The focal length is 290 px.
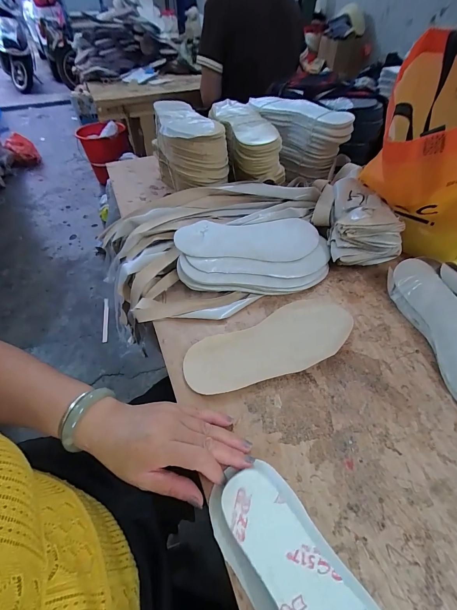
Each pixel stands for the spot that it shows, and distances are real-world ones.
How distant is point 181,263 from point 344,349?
0.260 m

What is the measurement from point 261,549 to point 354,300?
0.338 metres

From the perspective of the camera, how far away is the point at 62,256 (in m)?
1.657

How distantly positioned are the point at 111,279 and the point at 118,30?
186.1 cm

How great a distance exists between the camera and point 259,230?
48.2 cm

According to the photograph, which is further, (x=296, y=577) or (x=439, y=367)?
(x=439, y=367)

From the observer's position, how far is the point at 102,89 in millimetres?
1437

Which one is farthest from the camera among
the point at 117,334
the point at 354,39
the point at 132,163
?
the point at 354,39

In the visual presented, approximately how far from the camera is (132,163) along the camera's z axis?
78.3cm

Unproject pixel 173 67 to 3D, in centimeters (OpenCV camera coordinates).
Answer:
(-31.3, -135.5, 164.0)

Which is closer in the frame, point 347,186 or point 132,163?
point 347,186

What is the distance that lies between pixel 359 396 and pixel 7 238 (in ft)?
6.973

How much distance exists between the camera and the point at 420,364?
368 mm

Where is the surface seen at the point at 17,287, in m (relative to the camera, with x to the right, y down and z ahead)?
(-1.053, -0.087, 1.432)

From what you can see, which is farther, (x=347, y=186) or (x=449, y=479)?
(x=347, y=186)

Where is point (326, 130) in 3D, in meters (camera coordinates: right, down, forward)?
(0.201, -0.355, 0.585)

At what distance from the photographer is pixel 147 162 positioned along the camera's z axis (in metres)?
0.791

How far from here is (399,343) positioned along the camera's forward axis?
38.8 cm

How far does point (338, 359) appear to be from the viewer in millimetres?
372

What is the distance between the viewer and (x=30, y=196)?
7.012 feet

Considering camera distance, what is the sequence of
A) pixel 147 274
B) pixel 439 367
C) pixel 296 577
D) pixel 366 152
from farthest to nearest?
pixel 366 152 → pixel 147 274 → pixel 439 367 → pixel 296 577

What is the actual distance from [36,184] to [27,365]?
258.1 cm

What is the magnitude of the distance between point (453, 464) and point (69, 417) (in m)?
0.401
